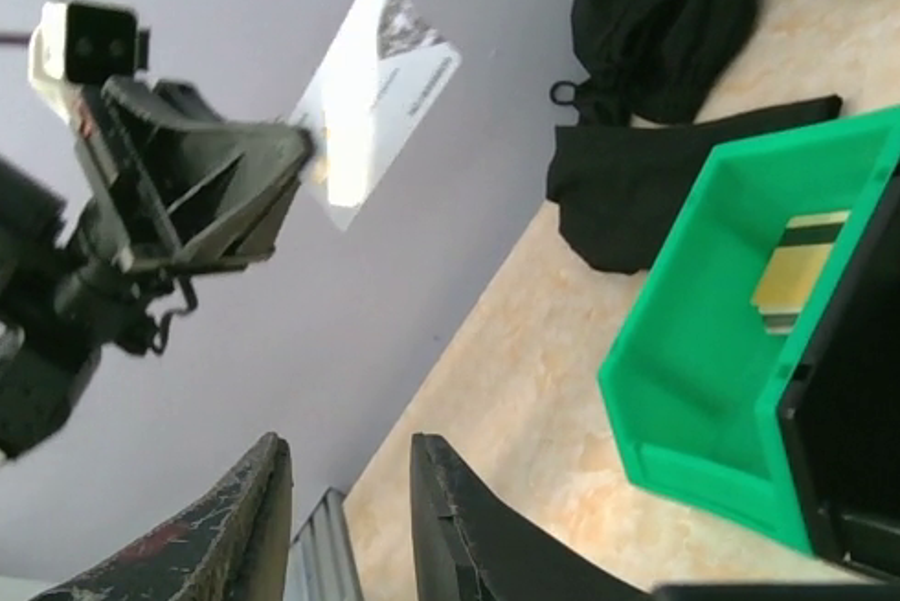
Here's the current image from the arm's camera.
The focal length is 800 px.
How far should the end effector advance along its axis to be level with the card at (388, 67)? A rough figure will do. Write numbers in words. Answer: Nineteen centimetres.
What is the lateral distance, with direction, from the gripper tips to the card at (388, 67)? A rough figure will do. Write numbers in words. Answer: One centimetre to the right.
